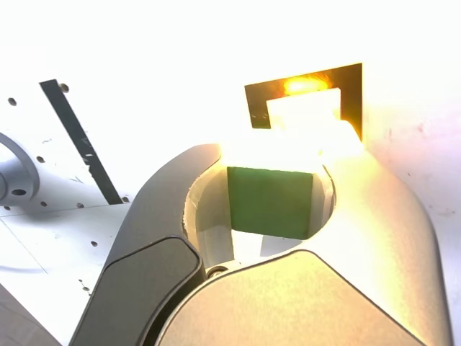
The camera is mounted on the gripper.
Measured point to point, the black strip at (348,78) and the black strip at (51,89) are 27.3 centimeters apart.
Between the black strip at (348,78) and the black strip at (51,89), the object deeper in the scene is the black strip at (51,89).
